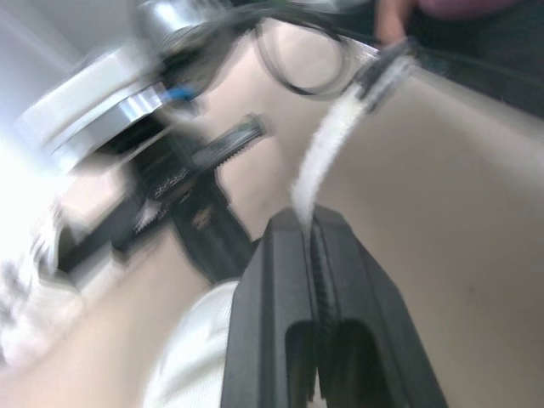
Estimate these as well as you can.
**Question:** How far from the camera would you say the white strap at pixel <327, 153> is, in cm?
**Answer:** 8.0

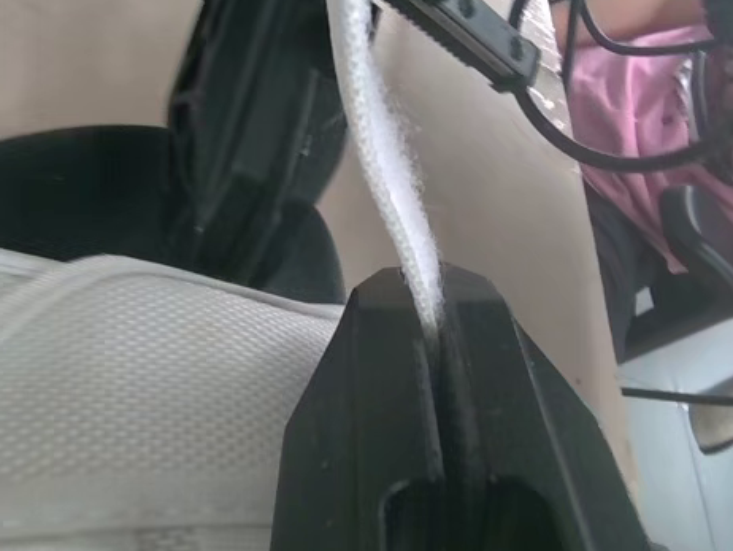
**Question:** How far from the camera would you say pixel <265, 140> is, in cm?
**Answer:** 10.7

